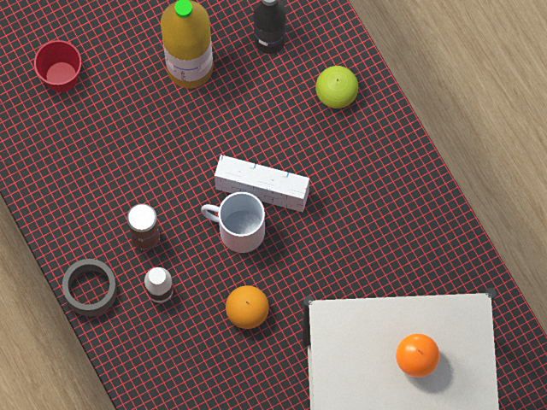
Question: How far is the surface at (x=234, y=174) from me, looking through this camera? Give it in m.
Answer: about 4.47m

Question: How far from the camera would you say the mug at (x=239, y=221) is? Give it in m.
Answer: about 4.53m

Question: Tell me the distance from the viewpoint to the box at (x=262, y=183). Give it in m.
Answer: about 4.47m

Question: How distant is the bottle at (x=187, y=43) from the box at (x=262, y=183)? Give it in m.
Answer: about 0.29m

